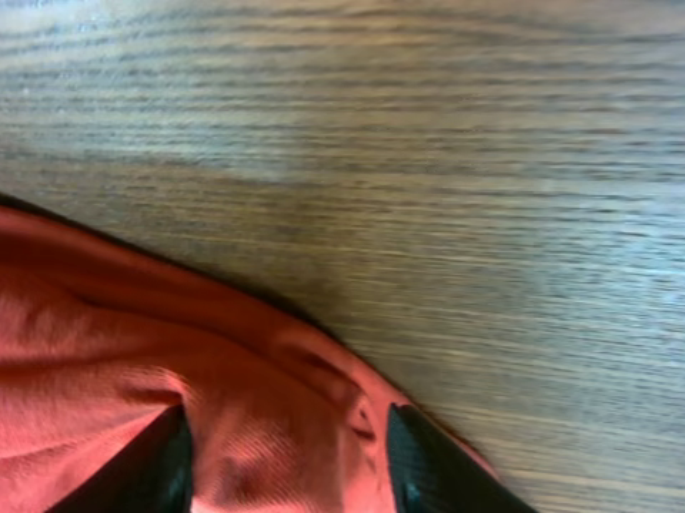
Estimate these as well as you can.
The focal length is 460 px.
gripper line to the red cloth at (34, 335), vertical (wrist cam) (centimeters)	0.9 up
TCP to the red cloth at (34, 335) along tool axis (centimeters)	1.9
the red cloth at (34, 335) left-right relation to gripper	left
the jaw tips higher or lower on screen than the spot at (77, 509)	higher
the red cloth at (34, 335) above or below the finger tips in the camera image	above
